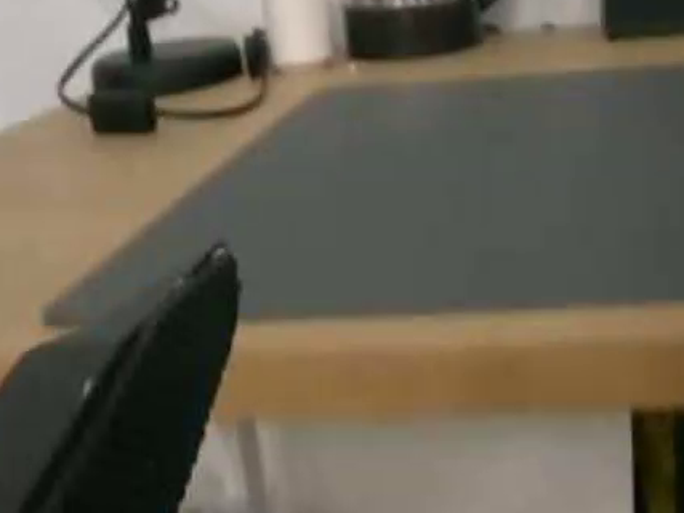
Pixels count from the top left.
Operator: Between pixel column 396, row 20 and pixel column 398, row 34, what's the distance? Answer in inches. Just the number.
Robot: 0.4
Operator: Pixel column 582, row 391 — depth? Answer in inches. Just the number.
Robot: 10.3
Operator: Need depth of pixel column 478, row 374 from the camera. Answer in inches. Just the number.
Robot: 10.6
